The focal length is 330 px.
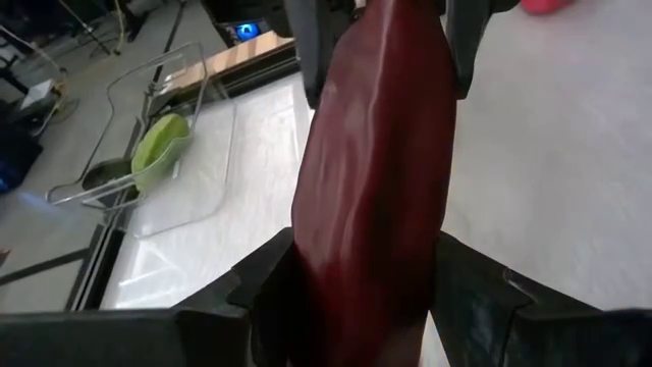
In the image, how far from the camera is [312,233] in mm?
89

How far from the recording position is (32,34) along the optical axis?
391.3 centimetres

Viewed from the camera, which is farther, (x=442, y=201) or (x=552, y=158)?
(x=552, y=158)

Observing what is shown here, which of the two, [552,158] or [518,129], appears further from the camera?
[518,129]

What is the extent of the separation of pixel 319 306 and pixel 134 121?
625 millimetres

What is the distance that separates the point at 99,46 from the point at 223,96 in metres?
4.496

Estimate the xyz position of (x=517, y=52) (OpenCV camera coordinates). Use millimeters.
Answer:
(222, -158, 386)

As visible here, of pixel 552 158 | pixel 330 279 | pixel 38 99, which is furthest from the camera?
pixel 38 99

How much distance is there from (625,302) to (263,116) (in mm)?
444

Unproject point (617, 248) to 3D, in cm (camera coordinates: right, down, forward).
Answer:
(21.2, 4.5, 24.0)

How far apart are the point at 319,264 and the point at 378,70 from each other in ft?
0.168

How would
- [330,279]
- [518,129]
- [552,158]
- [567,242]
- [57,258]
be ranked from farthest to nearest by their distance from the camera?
[57,258] > [518,129] > [552,158] > [567,242] > [330,279]

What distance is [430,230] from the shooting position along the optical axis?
8.9cm

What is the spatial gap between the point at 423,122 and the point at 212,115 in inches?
20.43

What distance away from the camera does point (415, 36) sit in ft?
0.280

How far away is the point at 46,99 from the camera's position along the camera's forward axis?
314.0 cm

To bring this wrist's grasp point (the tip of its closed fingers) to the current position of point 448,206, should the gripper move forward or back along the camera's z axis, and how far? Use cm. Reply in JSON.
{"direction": "forward", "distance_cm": 19.8}

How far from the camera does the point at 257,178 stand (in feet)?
1.379

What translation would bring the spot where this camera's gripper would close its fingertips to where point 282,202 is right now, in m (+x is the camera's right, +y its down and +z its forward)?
(-0.064, -0.001, 0.273)

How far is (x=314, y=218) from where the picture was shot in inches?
3.53

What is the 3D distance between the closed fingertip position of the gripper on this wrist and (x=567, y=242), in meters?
0.228

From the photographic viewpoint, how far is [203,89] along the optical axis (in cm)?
58.2

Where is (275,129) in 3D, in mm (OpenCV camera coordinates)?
(-76, -80, 464)

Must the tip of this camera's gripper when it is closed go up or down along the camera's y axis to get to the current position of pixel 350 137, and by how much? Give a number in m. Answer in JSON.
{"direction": "up", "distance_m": 0.032}

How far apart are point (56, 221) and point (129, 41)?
96.83 inches

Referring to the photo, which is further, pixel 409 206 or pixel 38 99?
pixel 38 99

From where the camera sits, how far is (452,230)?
0.957 feet
